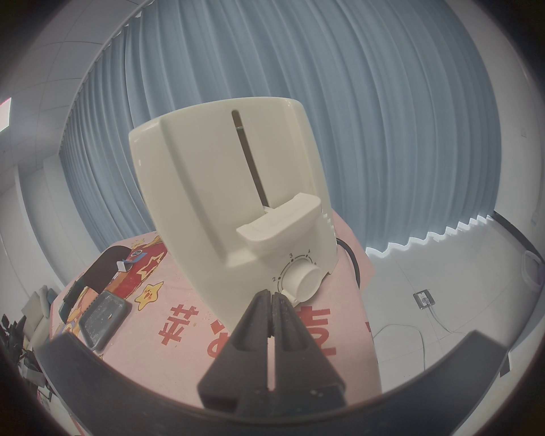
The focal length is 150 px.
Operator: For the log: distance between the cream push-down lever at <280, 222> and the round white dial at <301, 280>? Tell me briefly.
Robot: Close to 0.043 m.
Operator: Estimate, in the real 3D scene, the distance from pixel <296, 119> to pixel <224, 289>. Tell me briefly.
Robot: Looks like 0.113 m.
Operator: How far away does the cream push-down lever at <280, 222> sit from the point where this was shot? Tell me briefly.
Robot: 0.073 m or so.
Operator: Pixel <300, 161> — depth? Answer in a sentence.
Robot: I'd say 0.093 m.
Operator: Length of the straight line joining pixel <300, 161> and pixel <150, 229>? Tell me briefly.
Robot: Best guess: 1.679 m.
